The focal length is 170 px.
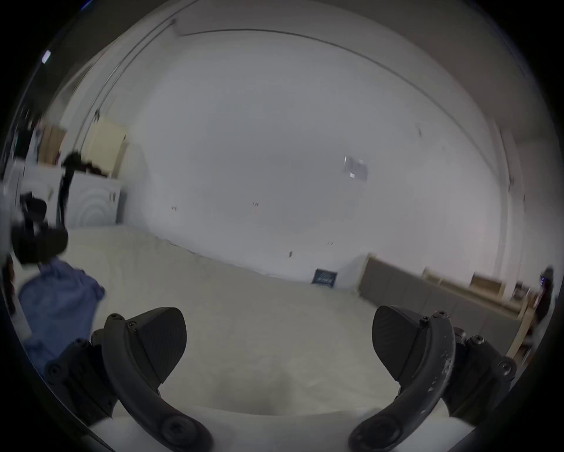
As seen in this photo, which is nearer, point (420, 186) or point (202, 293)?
point (202, 293)

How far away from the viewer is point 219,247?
118.1cm

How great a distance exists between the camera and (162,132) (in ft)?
3.57

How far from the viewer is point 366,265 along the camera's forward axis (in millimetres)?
1117

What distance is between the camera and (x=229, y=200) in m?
1.17

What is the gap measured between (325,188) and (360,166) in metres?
0.37

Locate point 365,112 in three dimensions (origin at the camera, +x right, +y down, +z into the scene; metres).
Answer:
(0.770, -1.048, 1.178)

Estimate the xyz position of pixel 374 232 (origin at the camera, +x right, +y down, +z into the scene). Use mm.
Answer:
(759, 52, 1247)

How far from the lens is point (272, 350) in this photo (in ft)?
1.35

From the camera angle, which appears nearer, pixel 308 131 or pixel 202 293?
pixel 202 293

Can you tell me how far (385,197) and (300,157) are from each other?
2.608ft

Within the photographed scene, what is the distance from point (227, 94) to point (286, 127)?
63.4 cm

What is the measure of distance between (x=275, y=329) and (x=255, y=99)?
1.55 meters

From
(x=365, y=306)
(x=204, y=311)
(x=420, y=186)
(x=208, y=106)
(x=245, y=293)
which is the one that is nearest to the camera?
(x=204, y=311)

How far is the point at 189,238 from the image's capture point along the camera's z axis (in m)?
1.16

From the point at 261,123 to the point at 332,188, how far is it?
75.3 cm

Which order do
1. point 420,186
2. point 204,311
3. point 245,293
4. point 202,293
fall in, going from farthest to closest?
point 420,186 → point 245,293 → point 202,293 → point 204,311

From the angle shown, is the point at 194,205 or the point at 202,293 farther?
the point at 194,205

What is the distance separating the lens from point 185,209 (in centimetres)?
114.9

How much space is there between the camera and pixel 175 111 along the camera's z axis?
1077 mm

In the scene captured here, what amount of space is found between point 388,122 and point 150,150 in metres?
2.24

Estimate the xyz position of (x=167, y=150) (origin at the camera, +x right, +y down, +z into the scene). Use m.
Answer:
(-0.979, -0.646, 1.106)

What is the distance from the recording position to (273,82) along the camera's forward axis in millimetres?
1111
